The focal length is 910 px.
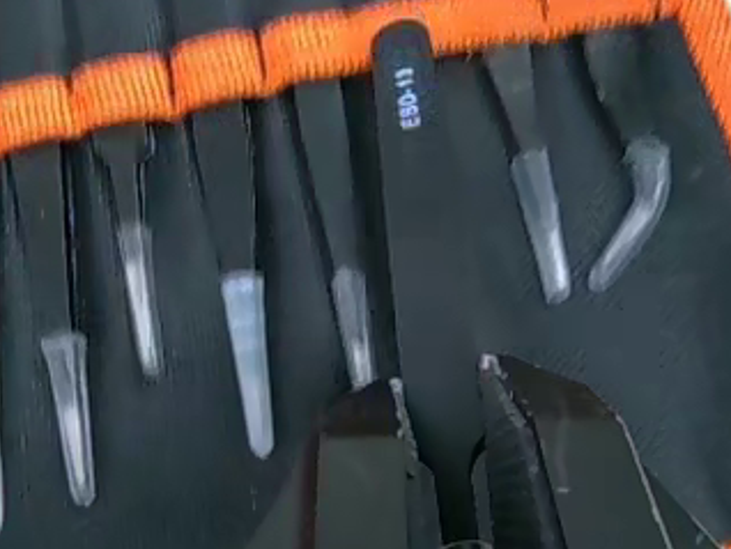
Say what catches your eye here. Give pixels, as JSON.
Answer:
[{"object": "orange band", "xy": [185, 65]}]

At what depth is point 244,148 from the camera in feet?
0.473

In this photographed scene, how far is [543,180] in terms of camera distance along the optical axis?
14.4cm

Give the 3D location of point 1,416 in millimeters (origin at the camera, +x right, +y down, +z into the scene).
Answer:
(-55, 21, 136)

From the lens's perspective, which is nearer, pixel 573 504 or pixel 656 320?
pixel 573 504

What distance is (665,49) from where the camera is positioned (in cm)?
15.2

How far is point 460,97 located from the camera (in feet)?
0.491

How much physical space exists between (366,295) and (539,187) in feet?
0.108

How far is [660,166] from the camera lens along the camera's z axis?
0.144m

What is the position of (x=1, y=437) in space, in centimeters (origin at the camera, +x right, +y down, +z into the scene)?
(-5.5, 2.4, 13.5)

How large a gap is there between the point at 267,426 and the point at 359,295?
24 mm

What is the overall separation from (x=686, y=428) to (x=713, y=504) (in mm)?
11

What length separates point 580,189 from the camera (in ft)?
0.473

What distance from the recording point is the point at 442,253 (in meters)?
0.110

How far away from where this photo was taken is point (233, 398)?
13.3cm

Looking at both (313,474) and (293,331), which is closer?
(313,474)

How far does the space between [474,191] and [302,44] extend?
1.47 inches

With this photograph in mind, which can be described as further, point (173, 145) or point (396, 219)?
point (173, 145)
